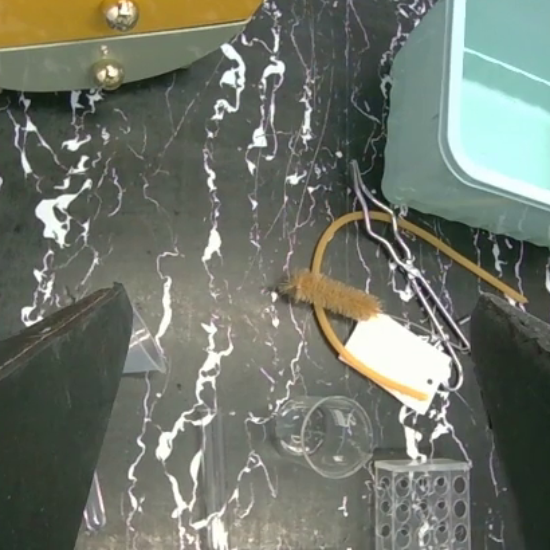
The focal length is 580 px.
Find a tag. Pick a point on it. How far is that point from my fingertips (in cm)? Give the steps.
Where the fingertips would meet: pixel (295, 302), depth ≈ 14.9 cm
Tag: pixel (384, 345), depth ≈ 52.4 cm
Forward = object depth - fingertip depth = 52.4 - 14.9 = 37.5 cm
Right of the fingertips ≈ 7.4 cm
Down from the fingertips ≈ 8.3 cm
Distance = √(forward² + right² + down²) = √(37.5² + 7.4² + 8.3²) = 39.1 cm
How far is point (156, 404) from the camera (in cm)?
44.3
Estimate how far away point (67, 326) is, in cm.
11.5
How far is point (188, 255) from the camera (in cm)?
47.9
